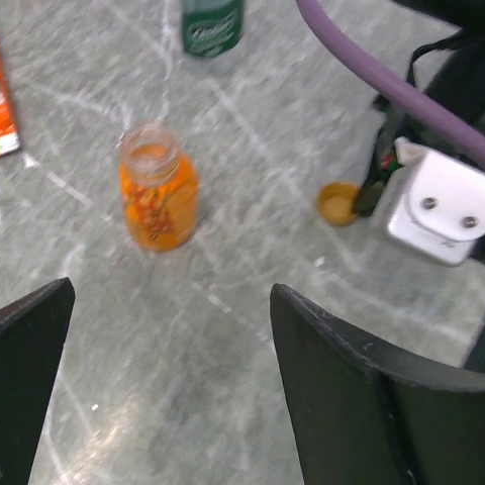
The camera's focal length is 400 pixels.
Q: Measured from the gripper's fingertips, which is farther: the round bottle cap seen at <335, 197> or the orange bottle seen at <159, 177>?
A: round bottle cap
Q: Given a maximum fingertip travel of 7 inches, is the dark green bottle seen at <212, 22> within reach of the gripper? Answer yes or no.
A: no
